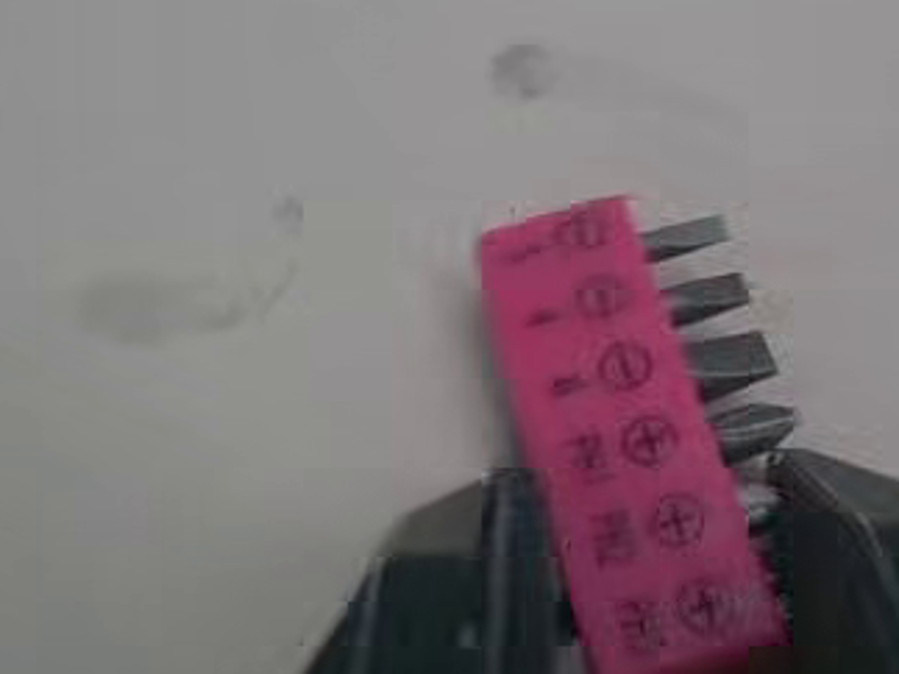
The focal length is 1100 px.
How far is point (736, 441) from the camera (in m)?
0.101
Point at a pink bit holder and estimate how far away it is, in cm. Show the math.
Location: (616, 410)
Endpoints: (539, 476), (707, 425)
Size in pixels = sqrt((707 - 539)^2 + (476 - 425)^2) = 176 px
True size ≈ 1.5 cm
Depth = focal length * true size / size in pixels = 1100 * 1.5 / 176 = 9.4 cm
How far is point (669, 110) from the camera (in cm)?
13.1
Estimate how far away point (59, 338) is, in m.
0.118
